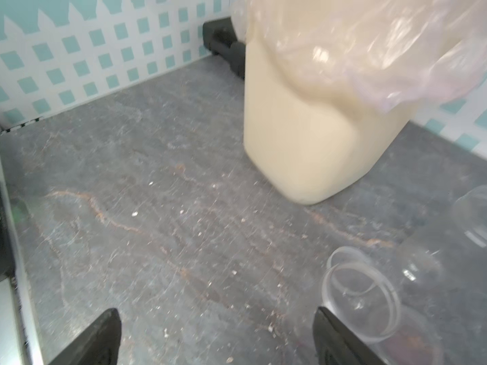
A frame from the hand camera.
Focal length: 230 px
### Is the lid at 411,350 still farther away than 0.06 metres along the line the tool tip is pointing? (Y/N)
Y

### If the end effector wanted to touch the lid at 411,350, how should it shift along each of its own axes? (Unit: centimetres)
It's 20.8 centimetres right, 16.1 centimetres down and 9.0 centimetres forward in the gripper's frame.

